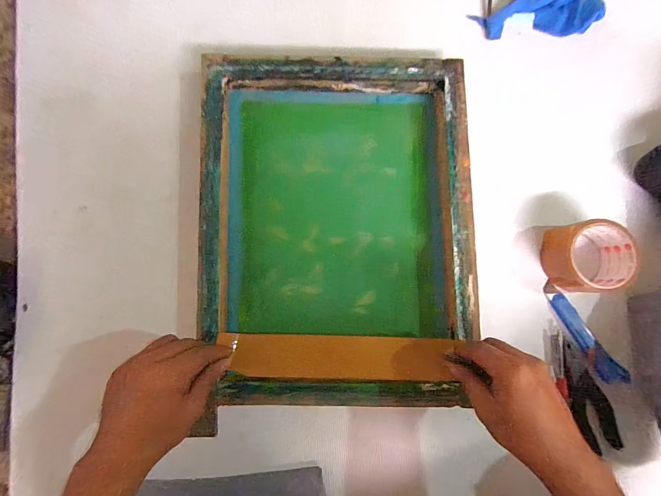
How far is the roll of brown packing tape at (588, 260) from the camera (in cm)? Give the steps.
Opposite edges: (538, 255), (637, 255)
True span ≈ 13.0 cm
Span in pixels = 637 - 538 = 99 px
Focal length ≈ 320 px
Depth = focal length · true span / span in pixels = 320 · 13.0 / 99 = 42.0 cm
